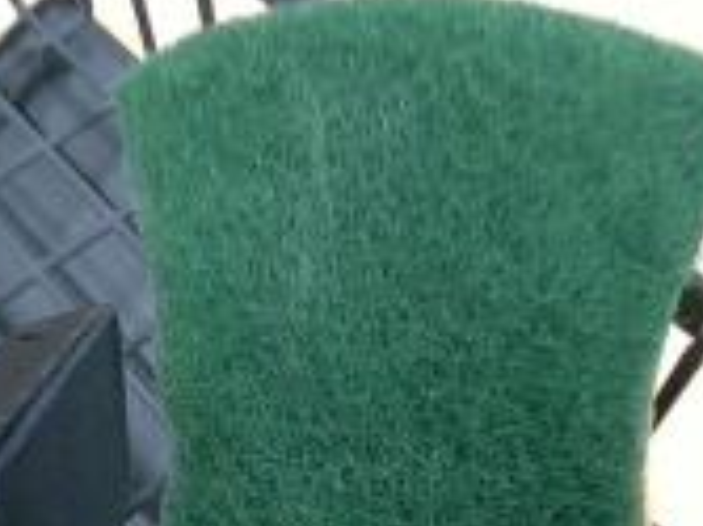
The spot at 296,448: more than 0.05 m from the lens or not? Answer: yes
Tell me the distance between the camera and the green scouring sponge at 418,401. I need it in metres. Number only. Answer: 0.103
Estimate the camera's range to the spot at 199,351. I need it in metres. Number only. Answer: 0.105
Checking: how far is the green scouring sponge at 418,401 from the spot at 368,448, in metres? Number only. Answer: 0.008
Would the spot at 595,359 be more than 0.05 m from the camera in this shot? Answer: yes
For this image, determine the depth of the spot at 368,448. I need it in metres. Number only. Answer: 0.105
